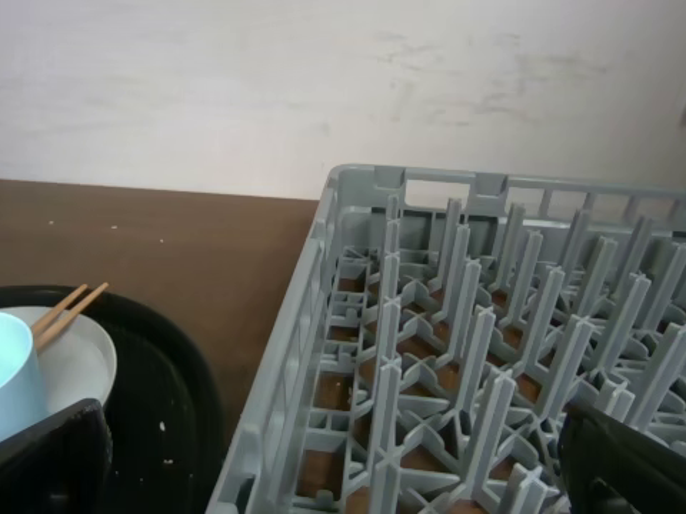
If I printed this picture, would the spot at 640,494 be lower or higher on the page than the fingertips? Lower
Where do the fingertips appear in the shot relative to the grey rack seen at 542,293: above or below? Below
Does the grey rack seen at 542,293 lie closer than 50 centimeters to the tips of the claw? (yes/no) Yes
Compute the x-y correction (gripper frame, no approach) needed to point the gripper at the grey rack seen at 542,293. Right: 14.2 centimeters, down: 8.0 centimeters
